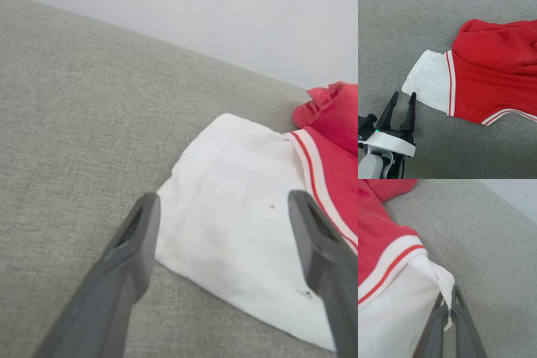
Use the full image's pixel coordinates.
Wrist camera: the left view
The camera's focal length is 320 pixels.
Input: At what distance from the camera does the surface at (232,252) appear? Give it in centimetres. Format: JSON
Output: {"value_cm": 16.6}
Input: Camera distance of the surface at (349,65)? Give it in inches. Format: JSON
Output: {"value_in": 21.0}
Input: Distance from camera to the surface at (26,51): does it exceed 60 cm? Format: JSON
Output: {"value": false}
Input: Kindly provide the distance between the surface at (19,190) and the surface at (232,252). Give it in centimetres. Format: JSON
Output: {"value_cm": 10.7}
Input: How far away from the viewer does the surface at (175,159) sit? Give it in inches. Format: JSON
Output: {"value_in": 8.0}
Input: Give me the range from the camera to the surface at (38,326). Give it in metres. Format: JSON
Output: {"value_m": 0.130}
